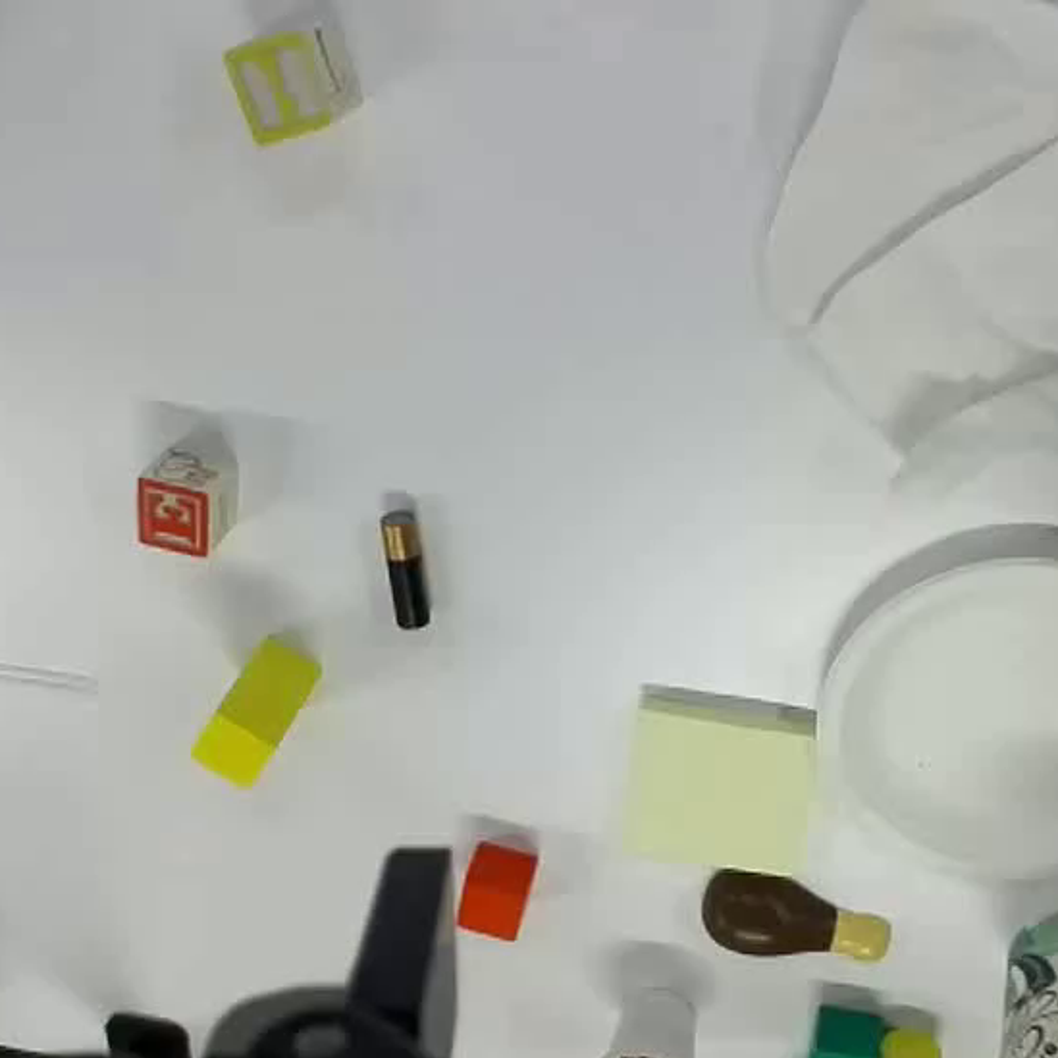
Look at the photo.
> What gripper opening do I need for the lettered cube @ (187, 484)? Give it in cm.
~3.7cm
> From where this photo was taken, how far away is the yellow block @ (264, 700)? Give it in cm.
~58.2cm
